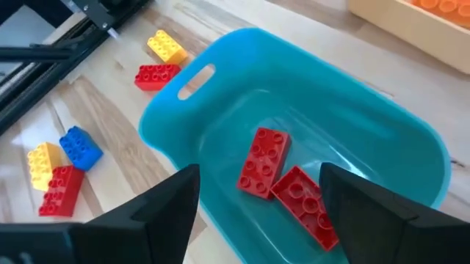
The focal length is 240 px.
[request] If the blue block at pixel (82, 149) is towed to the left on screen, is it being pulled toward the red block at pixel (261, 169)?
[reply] no
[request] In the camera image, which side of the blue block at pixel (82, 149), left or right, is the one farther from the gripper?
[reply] left
